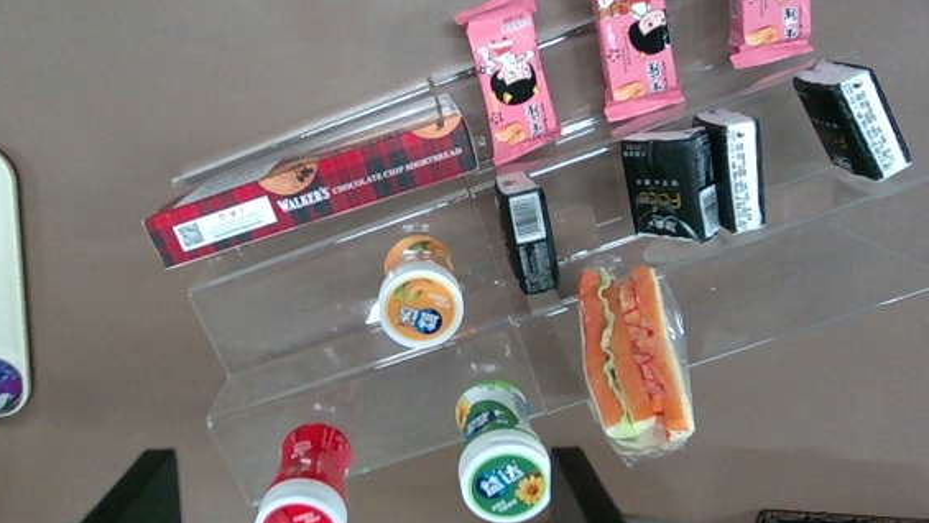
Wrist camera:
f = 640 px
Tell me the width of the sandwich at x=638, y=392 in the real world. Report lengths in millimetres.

roughly 48 mm

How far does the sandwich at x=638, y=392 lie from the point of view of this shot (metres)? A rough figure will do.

roughly 0.34 m

